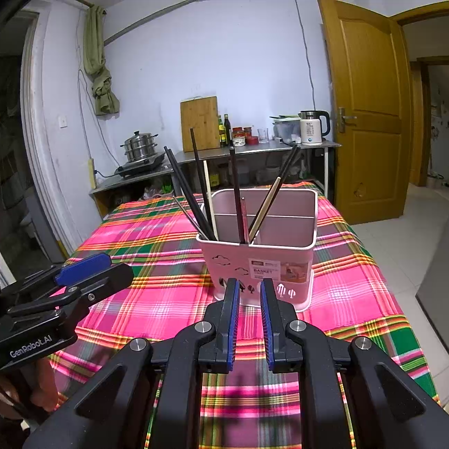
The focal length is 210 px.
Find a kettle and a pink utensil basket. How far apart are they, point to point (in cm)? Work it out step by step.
Kettle: pixel (311, 125), depth: about 119.7 cm
Pink utensil basket: pixel (280, 251), depth: about 23.2 cm
Gap in the image plane: about 79.3 cm
Depth gap = 119.7 - 23.2 = 96.5 cm
Straight-line distance = sqrt(gap in the image plane^2 + depth gap^2) = sqrt(79.3^2 + 96.5^2) = 124.9 cm
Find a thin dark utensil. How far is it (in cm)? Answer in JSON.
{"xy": [210, 220], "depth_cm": 28.7}
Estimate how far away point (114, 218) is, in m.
0.66
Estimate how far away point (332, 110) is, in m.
1.53
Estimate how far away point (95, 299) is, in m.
0.11
